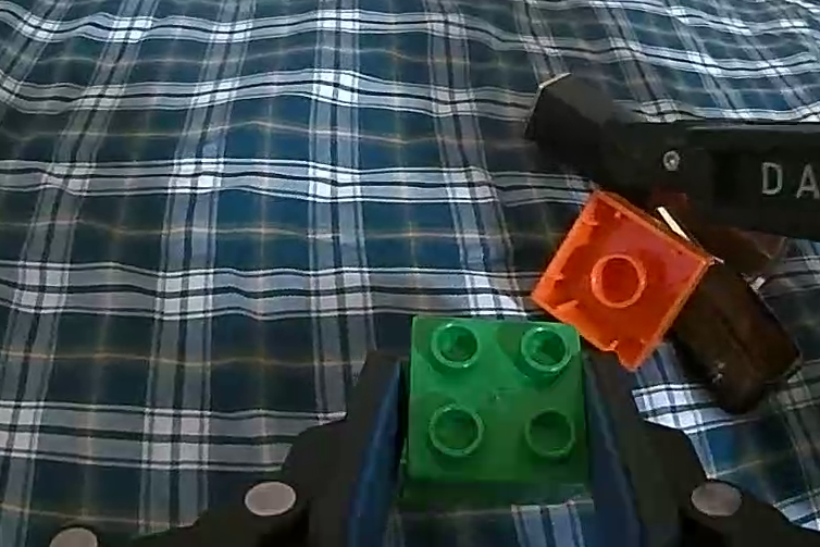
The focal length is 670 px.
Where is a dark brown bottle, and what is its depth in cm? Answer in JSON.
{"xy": [743, 344], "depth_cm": 15.5}
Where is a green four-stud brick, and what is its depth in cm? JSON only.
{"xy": [498, 414], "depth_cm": 10.8}
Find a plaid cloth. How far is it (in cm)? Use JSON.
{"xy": [117, 148], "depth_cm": 17.3}
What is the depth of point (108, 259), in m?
0.147
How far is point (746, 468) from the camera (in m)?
0.149
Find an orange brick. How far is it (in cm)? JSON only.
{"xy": [623, 281], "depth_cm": 15.6}
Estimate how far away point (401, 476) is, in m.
0.106
